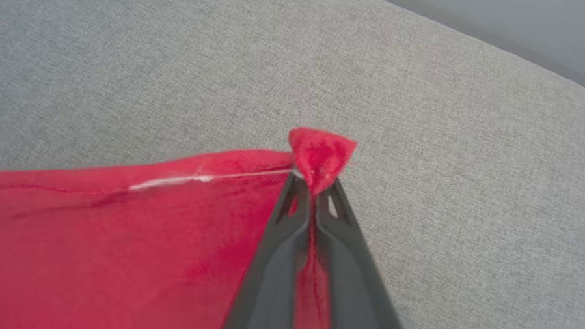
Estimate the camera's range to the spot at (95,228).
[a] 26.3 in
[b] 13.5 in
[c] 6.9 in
[c]

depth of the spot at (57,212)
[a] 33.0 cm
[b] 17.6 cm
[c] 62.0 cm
[b]

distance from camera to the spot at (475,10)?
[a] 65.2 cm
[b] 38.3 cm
[b]

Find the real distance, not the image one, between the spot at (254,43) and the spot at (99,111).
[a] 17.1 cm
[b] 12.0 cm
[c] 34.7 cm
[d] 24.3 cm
[b]

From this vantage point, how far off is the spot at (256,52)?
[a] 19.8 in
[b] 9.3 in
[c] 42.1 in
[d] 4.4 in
[b]

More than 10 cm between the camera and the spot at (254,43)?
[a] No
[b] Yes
[b]

